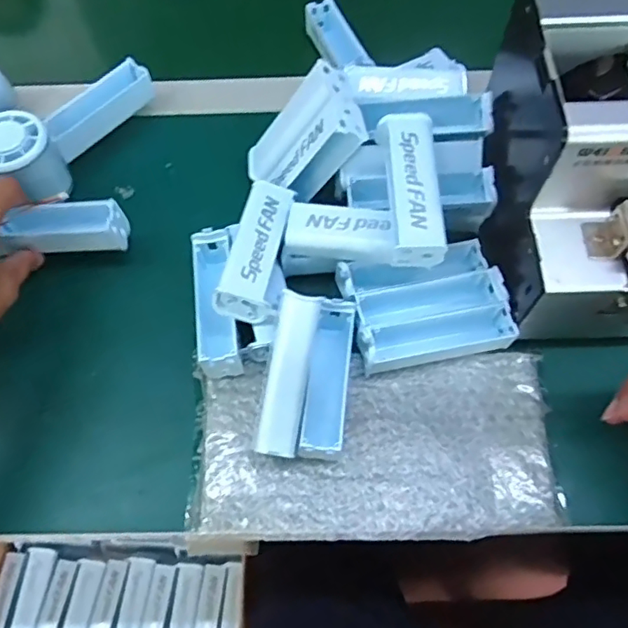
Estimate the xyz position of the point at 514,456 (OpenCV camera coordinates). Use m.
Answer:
(0.128, 0.091, 0.359)

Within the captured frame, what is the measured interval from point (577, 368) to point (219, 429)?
0.25 m

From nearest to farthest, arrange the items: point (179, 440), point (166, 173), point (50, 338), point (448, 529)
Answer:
point (448, 529) → point (179, 440) → point (50, 338) → point (166, 173)

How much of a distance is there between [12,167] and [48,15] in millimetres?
1319

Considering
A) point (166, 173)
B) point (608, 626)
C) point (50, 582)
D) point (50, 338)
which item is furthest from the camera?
point (50, 582)

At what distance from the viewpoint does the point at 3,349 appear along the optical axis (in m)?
0.41

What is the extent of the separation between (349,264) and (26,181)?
0.828 ft

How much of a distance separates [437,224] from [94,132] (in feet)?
0.98

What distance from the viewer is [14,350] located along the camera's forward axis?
16.30 inches

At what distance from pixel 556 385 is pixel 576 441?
0.128ft

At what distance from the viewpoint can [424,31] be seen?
1.05 metres

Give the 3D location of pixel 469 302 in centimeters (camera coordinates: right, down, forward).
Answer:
(11.0, -0.8, 39.7)

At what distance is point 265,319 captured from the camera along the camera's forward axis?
1.214 feet

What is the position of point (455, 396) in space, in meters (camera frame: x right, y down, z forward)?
(0.096, 0.056, 0.381)

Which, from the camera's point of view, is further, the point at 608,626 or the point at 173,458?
the point at 608,626

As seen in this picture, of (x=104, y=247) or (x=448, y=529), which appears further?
(x=104, y=247)

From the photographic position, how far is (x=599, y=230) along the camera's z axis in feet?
1.11

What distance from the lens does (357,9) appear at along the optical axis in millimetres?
1094

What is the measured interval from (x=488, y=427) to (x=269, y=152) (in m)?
0.26

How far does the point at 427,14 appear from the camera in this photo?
3.354ft

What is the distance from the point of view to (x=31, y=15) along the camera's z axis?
4.724ft

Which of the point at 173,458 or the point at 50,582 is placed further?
the point at 50,582

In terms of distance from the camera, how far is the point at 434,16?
3.329ft
